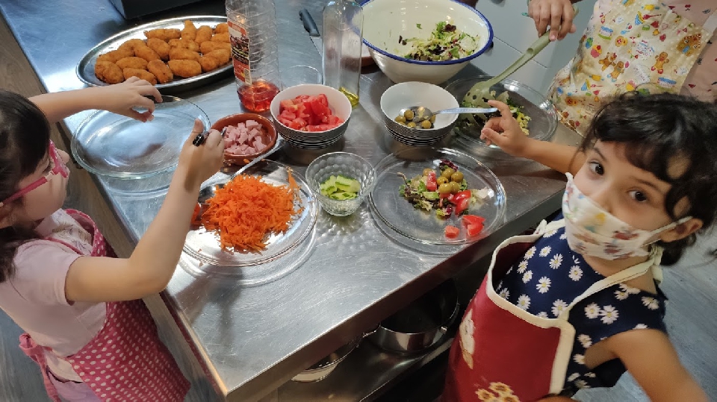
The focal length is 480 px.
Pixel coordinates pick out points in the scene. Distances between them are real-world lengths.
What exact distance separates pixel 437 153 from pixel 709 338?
161 centimetres

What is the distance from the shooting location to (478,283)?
172cm

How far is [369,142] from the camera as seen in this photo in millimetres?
1312

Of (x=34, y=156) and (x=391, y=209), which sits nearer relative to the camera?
(x=34, y=156)

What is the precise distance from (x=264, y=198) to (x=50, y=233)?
43 centimetres

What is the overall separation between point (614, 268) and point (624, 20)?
902mm

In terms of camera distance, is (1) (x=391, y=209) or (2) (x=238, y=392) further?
(1) (x=391, y=209)

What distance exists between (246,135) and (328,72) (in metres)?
0.37

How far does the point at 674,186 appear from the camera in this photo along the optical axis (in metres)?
0.76

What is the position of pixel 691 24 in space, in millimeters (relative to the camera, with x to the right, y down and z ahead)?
(904, -479, 1302)

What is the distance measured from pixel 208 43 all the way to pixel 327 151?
1.95 feet

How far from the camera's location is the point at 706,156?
0.75 m

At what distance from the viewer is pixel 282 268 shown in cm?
99

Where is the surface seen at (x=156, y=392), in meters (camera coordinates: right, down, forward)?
(-0.51, 0.49, 1.22)

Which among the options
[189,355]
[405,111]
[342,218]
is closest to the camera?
[342,218]

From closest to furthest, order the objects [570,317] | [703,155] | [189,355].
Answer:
[703,155]
[570,317]
[189,355]

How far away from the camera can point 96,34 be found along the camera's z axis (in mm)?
1611

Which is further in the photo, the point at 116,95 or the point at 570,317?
the point at 116,95

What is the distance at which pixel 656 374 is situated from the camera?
0.80 m

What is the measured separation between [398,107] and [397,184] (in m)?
0.28

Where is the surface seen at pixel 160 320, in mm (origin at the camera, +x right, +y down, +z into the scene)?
(-777, 468, 1877)

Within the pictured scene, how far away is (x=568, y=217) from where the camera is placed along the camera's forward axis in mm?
897

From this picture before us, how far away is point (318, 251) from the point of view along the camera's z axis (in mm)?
1030
